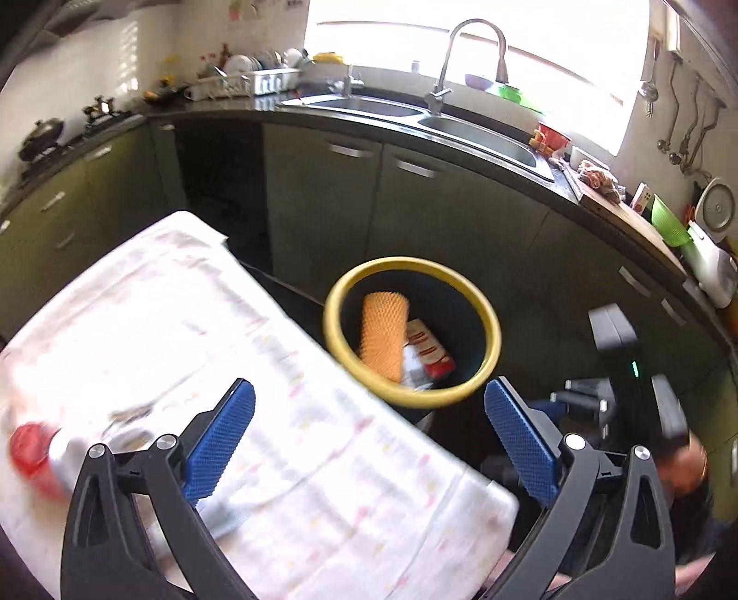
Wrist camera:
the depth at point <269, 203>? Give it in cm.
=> Approximately 89.0 centimeters.
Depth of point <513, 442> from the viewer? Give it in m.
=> Approximately 0.081 meters.
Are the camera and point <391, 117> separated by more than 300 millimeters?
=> Yes.
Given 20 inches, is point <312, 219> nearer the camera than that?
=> No.
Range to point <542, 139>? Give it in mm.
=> Approximately 695 millimeters.
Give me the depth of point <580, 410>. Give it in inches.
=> Approximately 7.2 inches.
